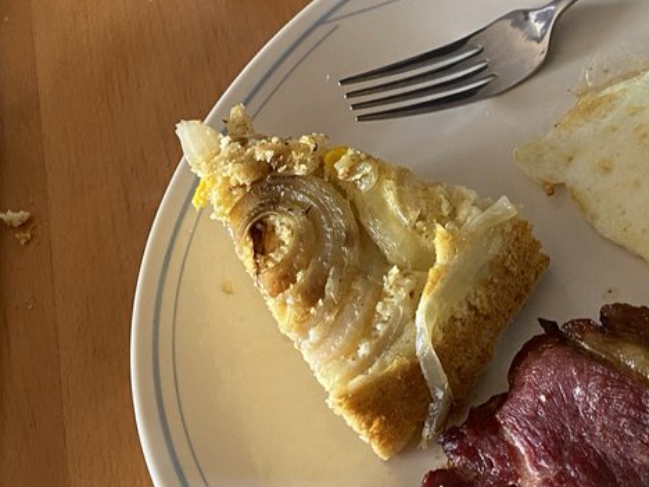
Prompt: Need depth of the stainless steel fork from the camera. A rough figure will do.
Response: 15 inches

Prompt: Looking at the picture, what's the actual width of the cornbread slice with onion near (x=369, y=269)? A rough figure will do.
Response: 2 inches

Prompt: What is the longest measurement of the cornbread slice with onion near (x=369, y=269)? A rough figure will do.
Response: 4 inches

